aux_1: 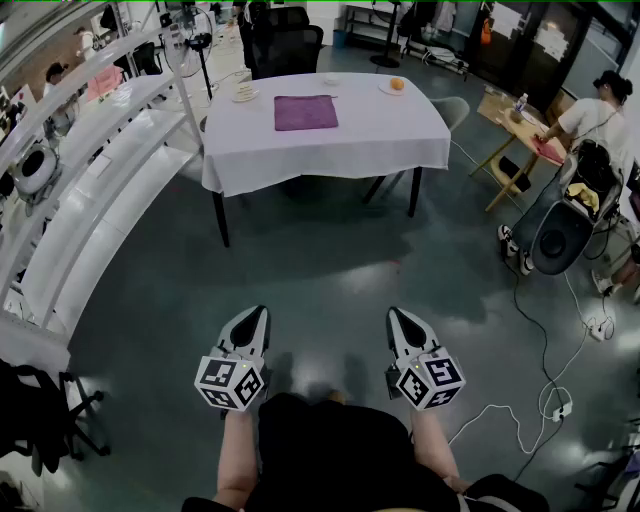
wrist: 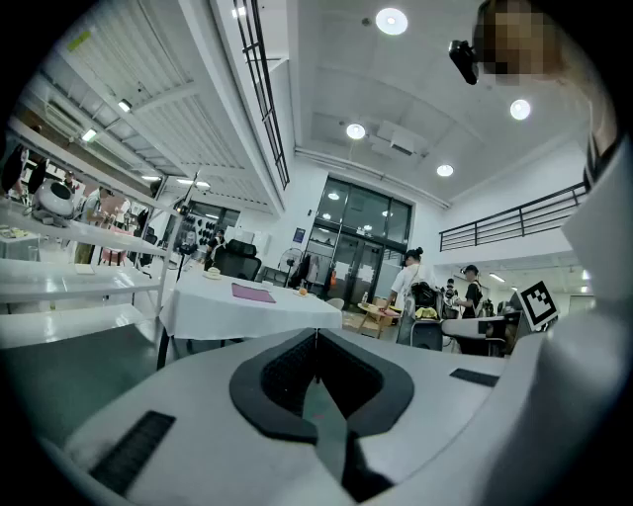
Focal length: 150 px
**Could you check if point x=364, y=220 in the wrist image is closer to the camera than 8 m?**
Yes

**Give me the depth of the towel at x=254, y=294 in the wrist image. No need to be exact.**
1.0 m

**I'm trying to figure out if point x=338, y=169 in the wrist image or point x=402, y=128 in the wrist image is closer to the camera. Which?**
Point x=402, y=128 in the wrist image

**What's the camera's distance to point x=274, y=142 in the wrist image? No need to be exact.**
2.9 m

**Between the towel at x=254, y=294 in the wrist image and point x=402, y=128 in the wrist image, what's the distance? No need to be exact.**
5.3 m

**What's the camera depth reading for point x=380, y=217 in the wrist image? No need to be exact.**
5.2 m

